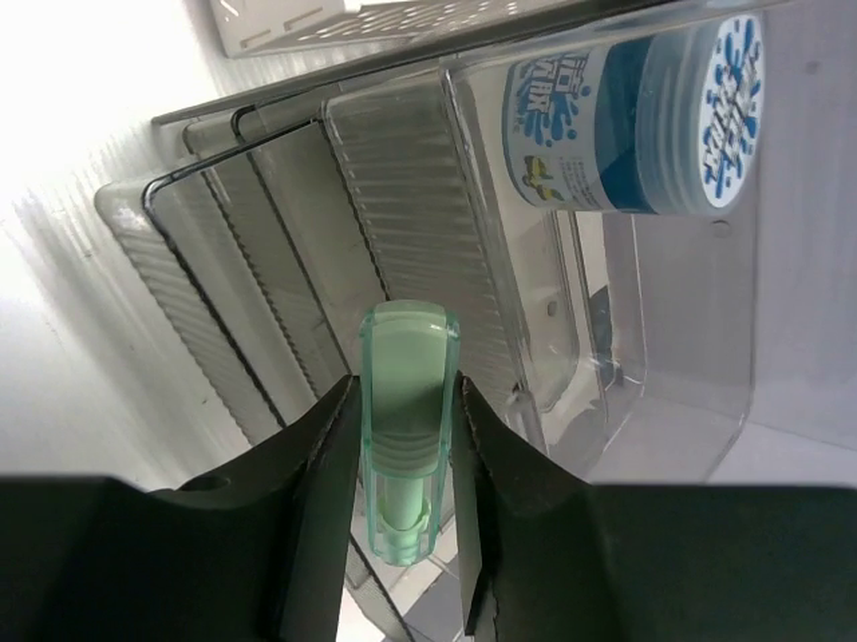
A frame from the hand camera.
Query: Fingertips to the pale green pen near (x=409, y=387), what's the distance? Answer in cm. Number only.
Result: 1.4
